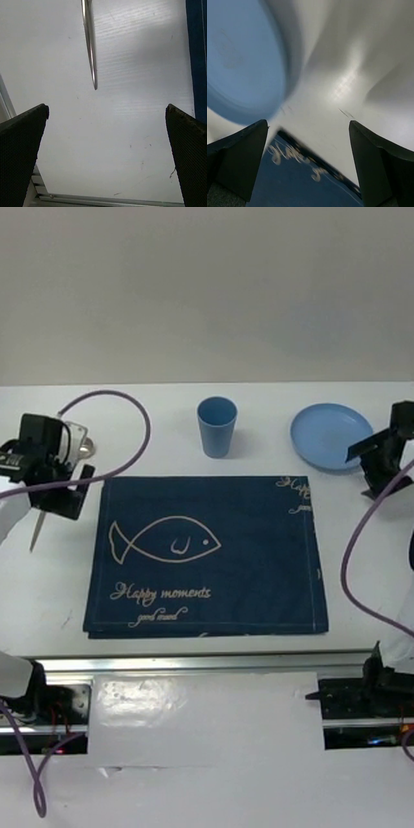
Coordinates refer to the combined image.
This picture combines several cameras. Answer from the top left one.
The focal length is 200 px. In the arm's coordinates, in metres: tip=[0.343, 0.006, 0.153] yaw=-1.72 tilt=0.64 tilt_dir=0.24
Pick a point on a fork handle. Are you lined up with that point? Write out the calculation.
Fork handle: pixel (90, 35)
Where the gripper would land if lowered vertically: (137, 68)
Error right in the picture ≈ -0.066 m
Error up in the picture ≈ 0.042 m
Picture right, in the arm's axes = (cos(yaw), sin(yaw)) = (cos(-1.72), sin(-1.72)) = (-0.149, -0.989)
Picture up, in the arm's axes = (-sin(yaw), cos(yaw)) = (0.989, -0.149)
Move = error right × picture right + error up × picture up = -0.066 × (-0.149, -0.989) + 0.042 × (0.989, -0.149) = (0.051, 0.059) m
Target = tip + move = (0.343, 0.006) + (0.051, 0.059) = (0.394, 0.065) m
Distance to move = √(0.051² + 0.059²) = 0.078 m
Lined up (within 0.02 m)? 0.078 ≥ 0.02, so no
